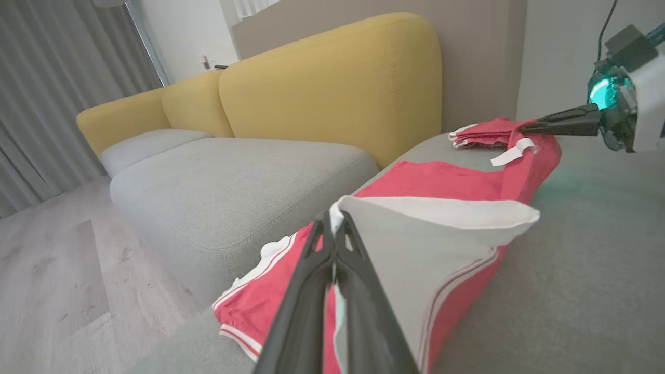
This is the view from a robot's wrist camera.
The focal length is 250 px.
Out of pixel (542, 88) and the wooden floor seen at (51, 269), the one further from the camera is the wooden floor seen at (51, 269).
In the comparison between pixel (250, 204) and the yellow backrest seen at (337, 88), the closer to the camera is pixel (250, 204).
From where the picture was taken, pixel (148, 26) is about 2.30 m away.
Measured from the camera, the farther of pixel (535, 147) and pixel (55, 77) is pixel (55, 77).
Pixel (79, 92) is at a depth of 2.32 m.
Pixel (133, 270) is at a depth of 1.03 m.
The 3D distance between pixel (55, 77) and the yellow backrest seen at (337, 88) comes to 3.02 m.
From pixel (250, 204) to the wooden floor seen at (51, 269) it is 1.37 m.
